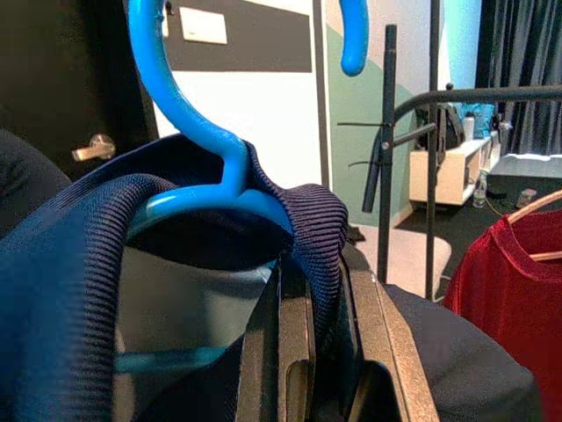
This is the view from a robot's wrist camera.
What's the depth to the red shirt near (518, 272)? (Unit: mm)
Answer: 362 millimetres
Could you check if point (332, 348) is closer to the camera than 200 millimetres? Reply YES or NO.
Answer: YES
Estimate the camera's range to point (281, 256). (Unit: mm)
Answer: 87 millimetres
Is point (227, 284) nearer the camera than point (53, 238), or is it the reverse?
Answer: Point (53, 238)
